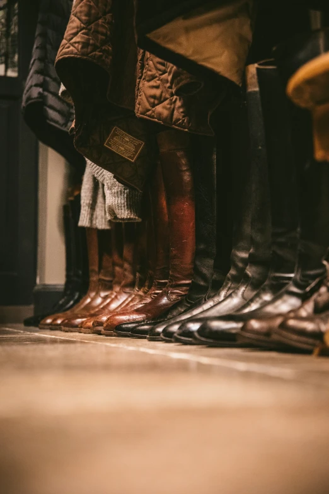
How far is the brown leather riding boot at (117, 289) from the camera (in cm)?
230.3
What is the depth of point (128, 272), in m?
2.109
